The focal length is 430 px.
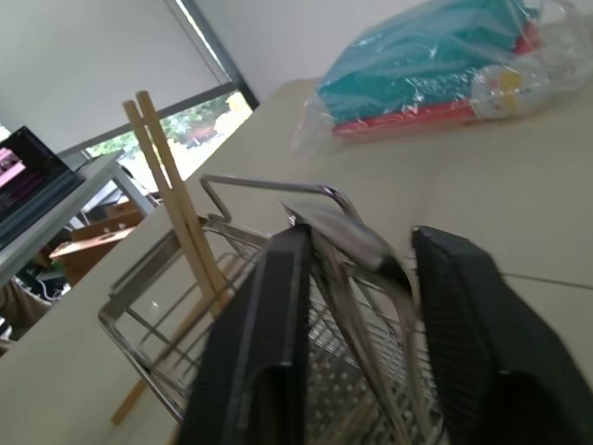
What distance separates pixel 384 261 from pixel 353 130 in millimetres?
494

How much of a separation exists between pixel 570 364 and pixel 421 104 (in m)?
0.447

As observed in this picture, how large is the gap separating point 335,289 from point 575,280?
0.226 m

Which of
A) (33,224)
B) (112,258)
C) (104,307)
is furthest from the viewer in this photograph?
(33,224)

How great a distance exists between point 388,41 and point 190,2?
0.888 meters

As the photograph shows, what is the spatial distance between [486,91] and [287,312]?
1.365 feet

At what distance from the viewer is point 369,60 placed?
533 mm

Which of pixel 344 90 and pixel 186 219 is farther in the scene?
pixel 344 90

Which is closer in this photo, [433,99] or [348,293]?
[348,293]

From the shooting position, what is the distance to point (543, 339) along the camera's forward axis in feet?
0.204

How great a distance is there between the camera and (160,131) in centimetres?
26.8

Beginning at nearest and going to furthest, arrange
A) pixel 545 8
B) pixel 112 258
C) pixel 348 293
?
pixel 348 293 < pixel 545 8 < pixel 112 258

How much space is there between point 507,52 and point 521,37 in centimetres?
2.2

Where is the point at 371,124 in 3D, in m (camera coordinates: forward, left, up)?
(0.529, -0.094, 0.123)

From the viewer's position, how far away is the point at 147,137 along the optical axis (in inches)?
10.50

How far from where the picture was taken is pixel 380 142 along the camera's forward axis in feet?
1.691

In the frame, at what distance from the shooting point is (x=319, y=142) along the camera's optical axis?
0.595 metres

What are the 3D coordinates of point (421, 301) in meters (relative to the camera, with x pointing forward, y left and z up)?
(0.086, -0.025, -0.016)

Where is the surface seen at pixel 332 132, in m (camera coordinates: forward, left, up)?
(0.579, -0.050, 0.123)

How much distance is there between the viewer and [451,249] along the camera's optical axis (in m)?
0.078

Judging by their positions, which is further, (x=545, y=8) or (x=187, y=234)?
(x=545, y=8)

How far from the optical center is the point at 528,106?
1.304 ft

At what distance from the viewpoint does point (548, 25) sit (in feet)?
1.364
